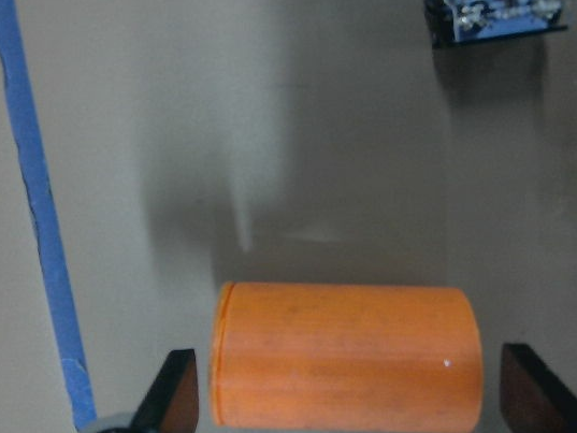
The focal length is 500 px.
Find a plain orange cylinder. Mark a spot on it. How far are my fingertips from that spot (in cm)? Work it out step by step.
Where the fingertips would meet: pixel (344, 357), depth ≈ 16.0 cm
Plain orange cylinder: pixel (345, 349), depth ≈ 14.7 cm
Forward = object depth - fingertip depth = 14.7 - 16.0 = -1.3 cm
Right of the fingertips ≈ -0.1 cm
Down from the fingertips ≈ -0.7 cm
Distance = sqrt(forward^2 + right^2 + down^2) = sqrt((-1.3)^2 + (-0.1)^2 + (-0.7)^2) = 1.5 cm
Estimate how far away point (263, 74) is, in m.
0.172
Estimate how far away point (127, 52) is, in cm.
17.2
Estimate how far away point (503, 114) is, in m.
0.173
